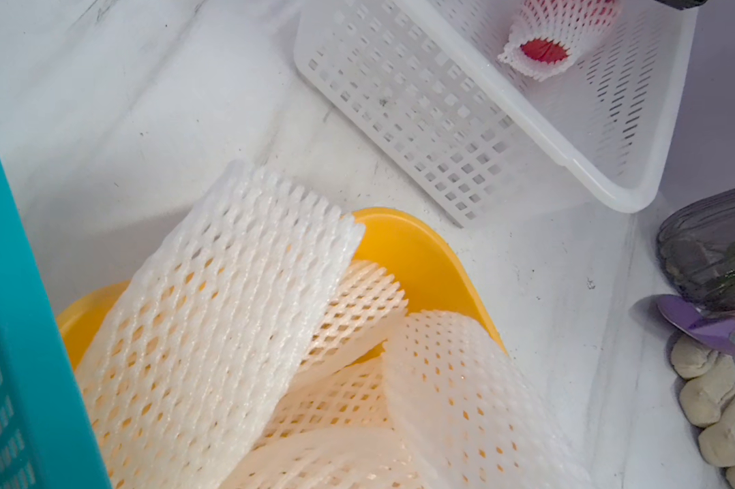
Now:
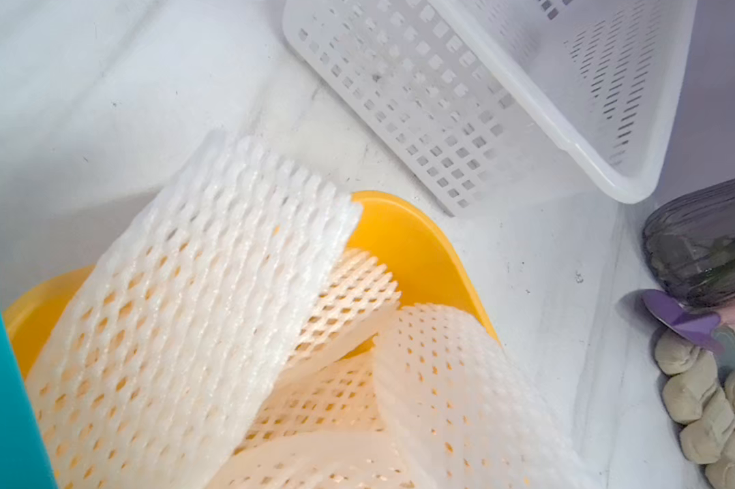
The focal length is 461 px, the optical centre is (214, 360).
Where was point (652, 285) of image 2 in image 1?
[667, 289]
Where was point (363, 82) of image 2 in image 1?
[370, 106]
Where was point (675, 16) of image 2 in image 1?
[674, 38]
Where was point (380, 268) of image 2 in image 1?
[388, 278]
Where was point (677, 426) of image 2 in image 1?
[695, 429]
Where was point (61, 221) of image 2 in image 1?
[95, 240]
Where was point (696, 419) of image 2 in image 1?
[714, 422]
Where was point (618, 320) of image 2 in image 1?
[631, 325]
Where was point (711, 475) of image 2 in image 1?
[732, 478]
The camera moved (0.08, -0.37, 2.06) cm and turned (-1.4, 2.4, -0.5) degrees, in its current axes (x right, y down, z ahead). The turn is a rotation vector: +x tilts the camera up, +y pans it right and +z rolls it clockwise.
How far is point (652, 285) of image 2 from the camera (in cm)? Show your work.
Same point in image 1: (667, 289)
Lens distortion: small
Without the rotation = (667, 289) rotated by (1.4, -2.4, 0.5) degrees = (633, 284)
Disparity in x = 633 − 652 = -19 px
Pixels from centre = 633 − 214 = 419 px
Depth = (focal length × move right − pixels from centre × move ahead) / disparity = (461 × 0.08 − 419 × 2.06) / (-19) = (36.88 − 863.14) / (-19) = -826.26 / (-19) = 43.5 cm
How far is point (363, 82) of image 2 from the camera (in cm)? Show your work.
Same point in image 1: (370, 106)
Lens distortion: small, but non-square pixels can throw off triangulation
Estimated depth ≈ 30.3 cm
